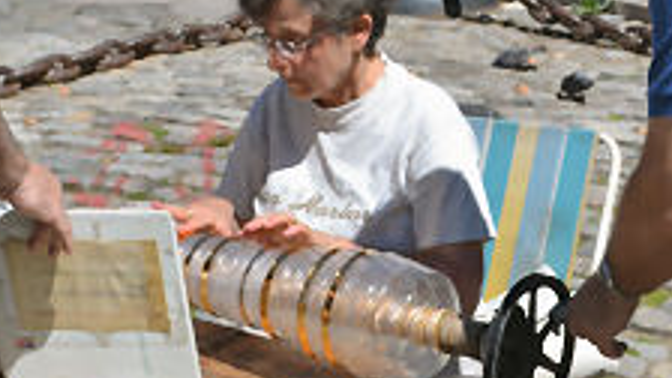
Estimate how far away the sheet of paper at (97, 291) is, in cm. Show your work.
Edge pixels: (8, 284), (165, 287)
Actual span ≈ 25.5 cm
Span in pixels = √((165 - 8)² + (287 - 284)²) = 157 px
Focal length ≈ 1480 px
Distance from the camera = focal length × actual span / span in pixels = 1480 × 25.5 / 157 = 240.4 cm
